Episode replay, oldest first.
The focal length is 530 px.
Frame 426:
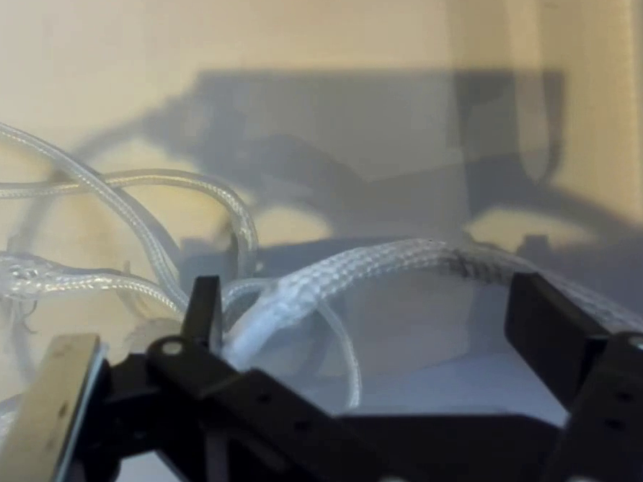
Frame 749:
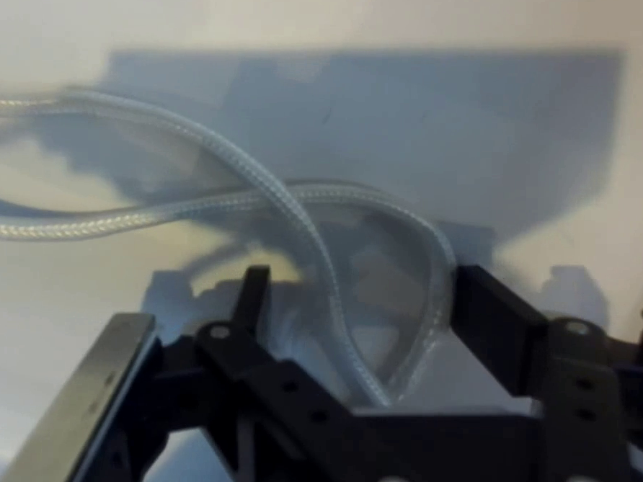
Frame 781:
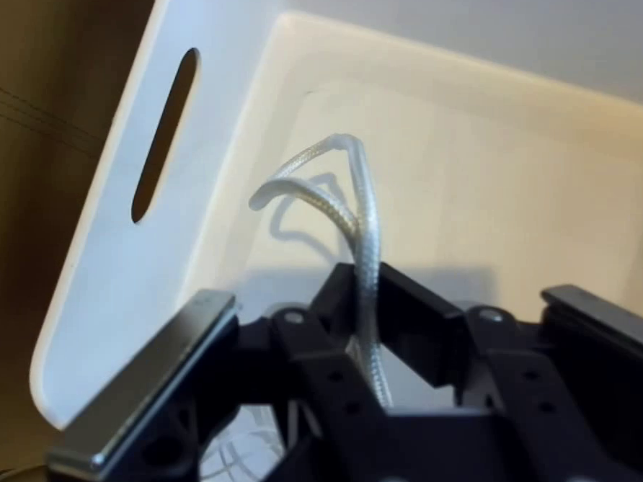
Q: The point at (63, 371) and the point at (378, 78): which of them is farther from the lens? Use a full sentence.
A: Comparing the point at (63, 371) with the point at (378, 78), the object at greater depth is the point at (378, 78).
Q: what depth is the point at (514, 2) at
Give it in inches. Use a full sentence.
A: From the lens, the point at (514, 2) is about 12.2 inches away.
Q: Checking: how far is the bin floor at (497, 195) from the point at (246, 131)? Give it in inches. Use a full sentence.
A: As the crow flies, the bin floor at (497, 195) to the point at (246, 131) is 7.1 inches.
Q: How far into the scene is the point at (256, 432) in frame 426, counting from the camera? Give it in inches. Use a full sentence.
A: The point at (256, 432) in frame 426 lies at roughly 3.3 inches from the camera.
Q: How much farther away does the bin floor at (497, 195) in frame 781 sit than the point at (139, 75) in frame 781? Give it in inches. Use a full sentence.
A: The front-to-back separation from the point at (139, 75) in frame 781 back to the bin floor at (497, 195) in frame 781 is 5.7 inches.
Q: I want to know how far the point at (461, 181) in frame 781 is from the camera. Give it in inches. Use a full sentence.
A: From where the picture was taken, the point at (461, 181) in frame 781 is about 14.7 inches away.
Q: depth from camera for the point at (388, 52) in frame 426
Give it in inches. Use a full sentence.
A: Seen from the camera, the point at (388, 52) in frame 426 lies at a depth of 8.7 inches.
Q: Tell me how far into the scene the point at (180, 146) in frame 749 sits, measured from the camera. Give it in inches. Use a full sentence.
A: Relative to the camera, the point at (180, 146) in frame 749 sits at a depth of 6.0 inches.
